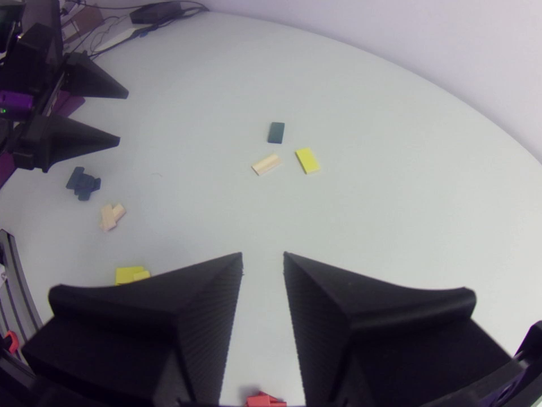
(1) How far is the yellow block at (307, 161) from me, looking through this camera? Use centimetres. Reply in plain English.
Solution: The distance between the lens and the yellow block at (307, 161) is 36.2cm.
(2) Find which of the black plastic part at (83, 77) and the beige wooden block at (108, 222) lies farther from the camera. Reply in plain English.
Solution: Of the black plastic part at (83, 77) and the beige wooden block at (108, 222), the one farther from the camera is the beige wooden block.
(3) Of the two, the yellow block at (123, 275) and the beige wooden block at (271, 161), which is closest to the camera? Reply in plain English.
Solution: Of the yellow block at (123, 275) and the beige wooden block at (271, 161), the one in front from the camera's view is the yellow block.
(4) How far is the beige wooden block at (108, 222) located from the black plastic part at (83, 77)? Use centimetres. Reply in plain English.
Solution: The actual distance between the beige wooden block at (108, 222) and the black plastic part at (83, 77) is close to 20.2cm.
